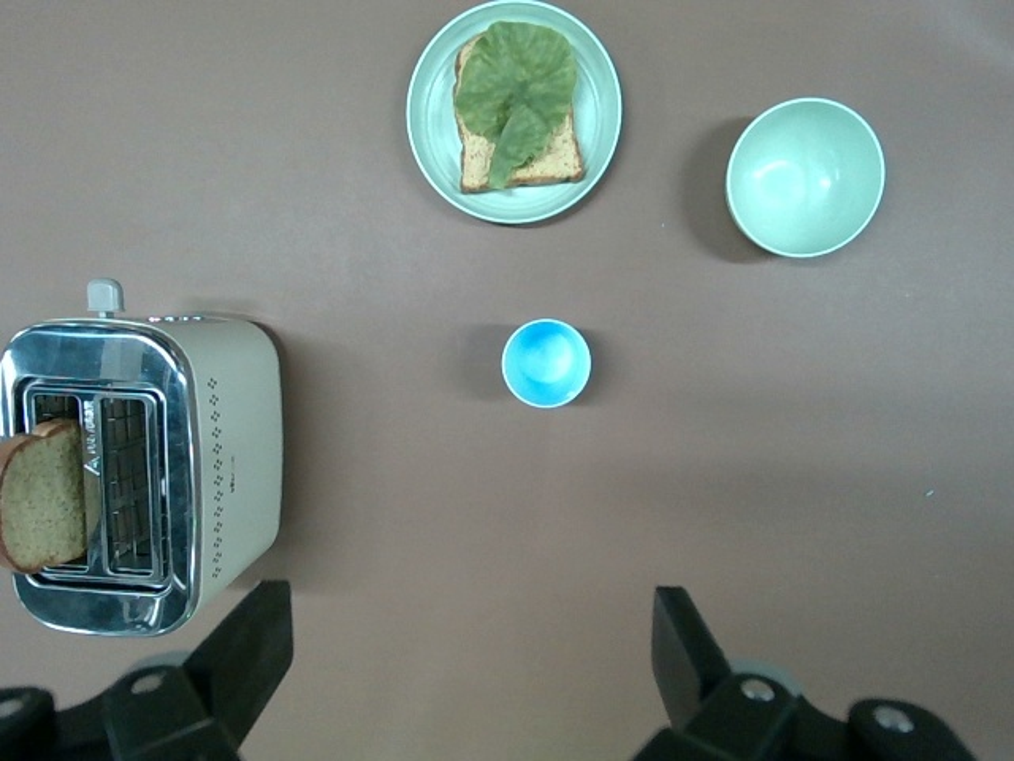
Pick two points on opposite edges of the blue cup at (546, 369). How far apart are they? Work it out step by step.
Real size ≈ 8.5 cm
Opposite edges: (546, 319), (546, 408)
Size in the image = 408 - 319 = 89 px
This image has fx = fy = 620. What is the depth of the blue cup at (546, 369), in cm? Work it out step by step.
Distance = focal length × real size / size in the image = 620 × 8.5 / 89 = 59.2 cm
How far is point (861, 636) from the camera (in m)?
0.64
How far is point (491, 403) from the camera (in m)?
0.62
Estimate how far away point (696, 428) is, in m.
0.62
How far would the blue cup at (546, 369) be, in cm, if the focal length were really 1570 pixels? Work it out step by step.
Distance = focal length × real size / size in the image = 1570 × 8.5 / 89 = 149.9 cm
